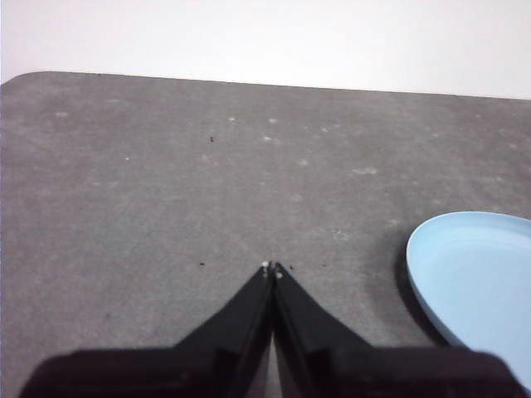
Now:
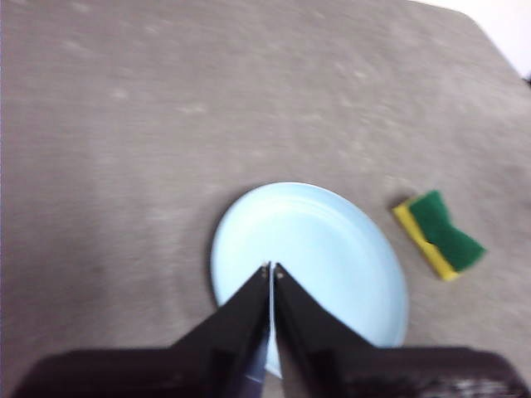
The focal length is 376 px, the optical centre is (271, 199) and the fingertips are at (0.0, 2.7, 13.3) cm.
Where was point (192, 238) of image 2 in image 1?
[380, 257]
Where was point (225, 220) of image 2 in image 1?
[411, 244]
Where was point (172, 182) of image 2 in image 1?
[353, 216]
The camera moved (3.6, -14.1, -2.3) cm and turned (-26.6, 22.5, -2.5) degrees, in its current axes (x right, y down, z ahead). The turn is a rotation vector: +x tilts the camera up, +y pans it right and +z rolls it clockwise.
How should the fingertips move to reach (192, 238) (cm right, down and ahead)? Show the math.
In image 1: (380, 257)
Lens distortion: small
Without the rotation = (380, 257) rotated by (26.6, -22.5, 2.5) degrees = (229, 78)
Parallax in y = 78 - 238 = -160 px
Pixels from centre = 78 - 199 = -121 px
Depth = (focal length · move down - pixels from centre · move ahead) / parallax = (376 · (-14.1) - (-121) · (-2.3)) / (-160) = (-5301.6 - 278.3) / (-160) = -5579.9 / (-160) = 34.9 cm
Right of the camera = (x - centre x) · depth / focal length = (192 - 271) · 34.9 / 376 = -7.3 cm
Down from the camera = (y - centre y) · depth / focal length = (238 - 199) · 34.9 / 376 = 3.6 cm
Offset = (right, down, depth) - fingertips = (-7.3, 3.6, 34.9) - (0.0, 2.7, 13.3) = (-7.3, 0.9, 21.6) cm
Between the fingers? no
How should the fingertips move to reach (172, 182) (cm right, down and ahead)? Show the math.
In image 1: (353, 216)
Lens distortion: small
Without the rotation = (353, 216) rotated by (26.6, -22.5, 2.5) degrees = (204, 30)
Parallax in y = 30 - 182 = -152 px
Pixels from centre = 30 - 199 = -169 px
Depth = (focal length · move down - pixels from centre · move ahead) / parallax = (376 · (-14.1) - (-169) · (-2.3)) / (-152) = (-5301.6 - 388.7) / (-152) = -5690.3 / (-152) = 37.4 cm
Right of the camera = (x - centre x) · depth / focal length = (172 - 271) · 37.4 / 376 = -9.8 cm
Down from the camera = (y - centre y) · depth / focal length = (182 - 199) · 37.4 / 376 = -1.7 cm
Offset = (right, down, depth) - fingertips = (-9.8, -1.7, 37.4) - (0.0, 2.7, 13.3) = (-9.8, -4.4, 24.1) cm
Between the fingers? no
